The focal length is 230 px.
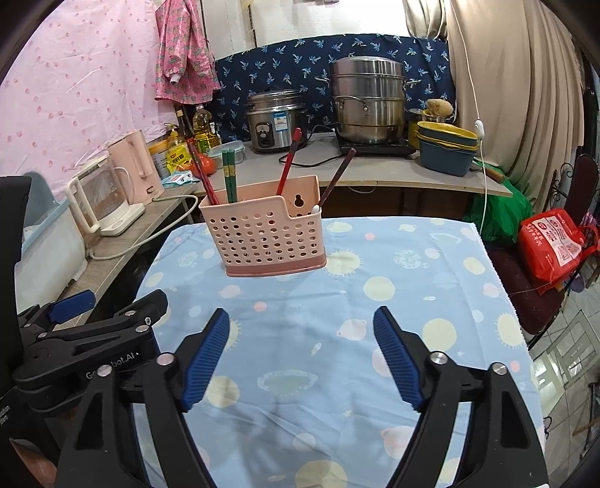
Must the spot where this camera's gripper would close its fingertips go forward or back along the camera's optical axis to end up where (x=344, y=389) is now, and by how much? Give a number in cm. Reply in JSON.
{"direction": "forward", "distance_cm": 10.7}

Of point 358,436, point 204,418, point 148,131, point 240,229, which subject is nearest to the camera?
point 358,436

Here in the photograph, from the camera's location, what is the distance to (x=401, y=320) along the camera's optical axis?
0.297 metres

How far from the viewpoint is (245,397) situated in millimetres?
241

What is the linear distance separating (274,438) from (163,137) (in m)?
1.252

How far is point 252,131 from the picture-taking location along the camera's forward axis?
0.843 m

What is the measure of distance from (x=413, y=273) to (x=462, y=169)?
1.633 ft

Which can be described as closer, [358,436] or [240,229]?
[358,436]

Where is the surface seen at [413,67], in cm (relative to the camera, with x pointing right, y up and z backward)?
(51.9, 85.9, -72.5)

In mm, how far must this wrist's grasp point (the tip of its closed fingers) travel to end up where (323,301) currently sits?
221

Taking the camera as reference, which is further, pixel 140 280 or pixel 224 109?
pixel 224 109

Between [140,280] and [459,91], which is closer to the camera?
[140,280]

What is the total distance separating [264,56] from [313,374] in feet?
4.078

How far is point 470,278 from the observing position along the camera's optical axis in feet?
1.075

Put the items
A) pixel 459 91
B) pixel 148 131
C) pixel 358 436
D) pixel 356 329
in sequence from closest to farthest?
pixel 358 436 → pixel 356 329 → pixel 459 91 → pixel 148 131

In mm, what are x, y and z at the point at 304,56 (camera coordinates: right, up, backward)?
(13, 917, -801)

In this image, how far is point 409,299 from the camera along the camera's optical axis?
32.1 centimetres

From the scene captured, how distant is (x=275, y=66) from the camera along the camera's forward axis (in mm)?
848

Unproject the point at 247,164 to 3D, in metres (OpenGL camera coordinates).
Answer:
(-0.207, 0.332, -0.828)

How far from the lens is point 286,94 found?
75.5 cm

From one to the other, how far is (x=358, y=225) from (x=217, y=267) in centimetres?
30.4

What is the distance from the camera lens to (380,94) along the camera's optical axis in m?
0.603

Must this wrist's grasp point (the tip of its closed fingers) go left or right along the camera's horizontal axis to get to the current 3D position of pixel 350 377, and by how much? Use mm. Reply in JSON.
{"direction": "right", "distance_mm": 57}

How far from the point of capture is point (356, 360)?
26.3cm

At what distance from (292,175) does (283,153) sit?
263 mm

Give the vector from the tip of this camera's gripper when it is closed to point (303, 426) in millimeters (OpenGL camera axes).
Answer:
(1, -158, -77)

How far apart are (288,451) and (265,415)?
5.3 cm
